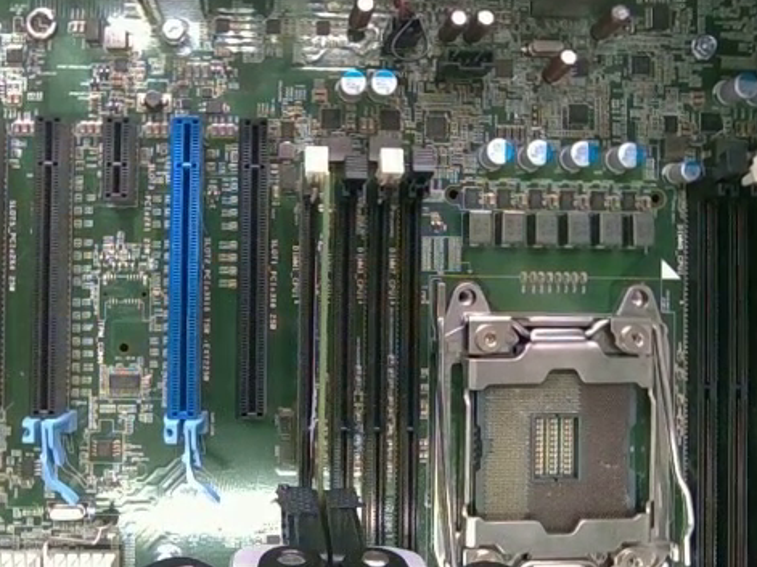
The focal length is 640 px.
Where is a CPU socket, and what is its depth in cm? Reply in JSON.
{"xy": [558, 481], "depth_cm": 19.8}
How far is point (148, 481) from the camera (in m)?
0.20
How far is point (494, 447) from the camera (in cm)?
19.8
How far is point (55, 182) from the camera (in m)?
0.19
